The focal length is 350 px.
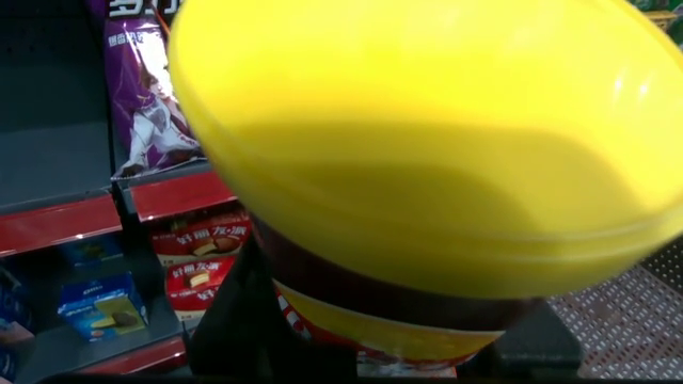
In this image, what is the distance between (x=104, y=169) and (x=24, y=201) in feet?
0.240

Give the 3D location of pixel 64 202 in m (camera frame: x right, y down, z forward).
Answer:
(-0.275, 0.008, 0.350)

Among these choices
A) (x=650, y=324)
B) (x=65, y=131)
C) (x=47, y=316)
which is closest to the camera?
(x=65, y=131)

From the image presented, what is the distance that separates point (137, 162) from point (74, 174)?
0.076 m

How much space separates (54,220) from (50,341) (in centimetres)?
43.5

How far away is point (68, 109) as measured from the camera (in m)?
0.435

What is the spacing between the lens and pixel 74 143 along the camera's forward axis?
40.1 centimetres

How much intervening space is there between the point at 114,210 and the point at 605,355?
65.7 cm

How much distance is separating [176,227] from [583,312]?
711 mm

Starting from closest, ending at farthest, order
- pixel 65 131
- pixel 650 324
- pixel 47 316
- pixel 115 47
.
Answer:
pixel 115 47
pixel 65 131
pixel 650 324
pixel 47 316

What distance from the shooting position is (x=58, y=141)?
399mm

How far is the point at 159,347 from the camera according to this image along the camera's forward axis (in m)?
0.665

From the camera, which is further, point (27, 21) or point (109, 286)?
point (109, 286)

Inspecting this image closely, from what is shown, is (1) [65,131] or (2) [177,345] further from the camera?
(2) [177,345]

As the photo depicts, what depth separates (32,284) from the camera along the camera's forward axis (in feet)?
2.190

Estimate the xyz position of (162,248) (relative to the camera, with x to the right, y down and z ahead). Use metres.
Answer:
(-0.355, 0.109, 0.708)

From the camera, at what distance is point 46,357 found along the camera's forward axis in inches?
24.17

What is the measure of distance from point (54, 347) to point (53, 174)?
1.445 ft

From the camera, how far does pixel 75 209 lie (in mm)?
353

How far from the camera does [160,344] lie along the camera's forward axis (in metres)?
0.665

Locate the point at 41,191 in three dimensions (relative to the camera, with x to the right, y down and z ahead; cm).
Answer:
(-29.9, -0.3, 35.1)

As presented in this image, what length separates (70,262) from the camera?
689mm
